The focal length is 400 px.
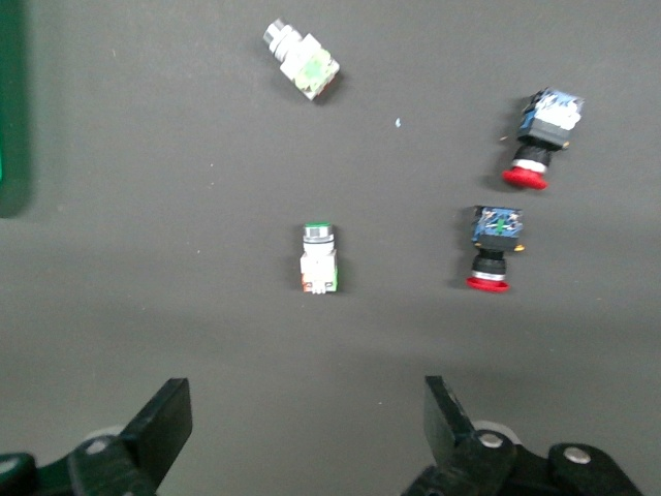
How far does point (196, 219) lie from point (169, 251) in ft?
0.146

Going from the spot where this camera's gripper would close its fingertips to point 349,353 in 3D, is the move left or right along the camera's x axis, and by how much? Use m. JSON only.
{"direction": "right", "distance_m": 0.027}

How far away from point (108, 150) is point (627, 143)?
47.7cm

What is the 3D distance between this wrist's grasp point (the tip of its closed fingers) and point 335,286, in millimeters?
205

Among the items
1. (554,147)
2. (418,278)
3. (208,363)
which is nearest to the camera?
(554,147)

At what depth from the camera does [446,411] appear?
12.2 cm

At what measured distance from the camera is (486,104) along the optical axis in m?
0.352

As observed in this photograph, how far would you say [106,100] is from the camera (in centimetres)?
37.3

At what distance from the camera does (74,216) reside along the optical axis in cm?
40.0

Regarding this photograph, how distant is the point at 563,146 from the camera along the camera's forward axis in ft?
1.072

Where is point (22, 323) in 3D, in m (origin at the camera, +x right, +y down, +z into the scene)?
(-0.339, 0.078, 0.431)

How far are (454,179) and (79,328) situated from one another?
0.418 m

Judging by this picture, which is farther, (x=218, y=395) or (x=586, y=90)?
(x=218, y=395)

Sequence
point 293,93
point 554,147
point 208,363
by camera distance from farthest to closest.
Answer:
1. point 208,363
2. point 293,93
3. point 554,147

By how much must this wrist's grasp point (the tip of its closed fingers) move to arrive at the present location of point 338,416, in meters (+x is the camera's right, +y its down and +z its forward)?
(0.015, 0.115, 0.265)

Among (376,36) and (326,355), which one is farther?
(326,355)

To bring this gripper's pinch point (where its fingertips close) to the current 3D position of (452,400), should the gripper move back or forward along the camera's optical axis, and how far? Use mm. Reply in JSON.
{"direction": "back", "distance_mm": 35}

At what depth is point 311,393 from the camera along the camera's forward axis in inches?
16.75

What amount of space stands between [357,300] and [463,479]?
31.5 centimetres

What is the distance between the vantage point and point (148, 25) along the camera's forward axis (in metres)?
0.357

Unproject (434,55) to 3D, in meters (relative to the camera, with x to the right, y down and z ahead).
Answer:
(0.088, -0.172, 0.346)

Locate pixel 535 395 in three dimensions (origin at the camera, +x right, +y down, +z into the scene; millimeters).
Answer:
(207, 147, 408)

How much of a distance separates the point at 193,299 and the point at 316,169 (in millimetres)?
182

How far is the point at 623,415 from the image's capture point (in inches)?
15.99

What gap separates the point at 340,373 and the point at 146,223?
249 millimetres

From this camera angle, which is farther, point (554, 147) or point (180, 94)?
point (180, 94)

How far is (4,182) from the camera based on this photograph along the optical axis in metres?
0.396
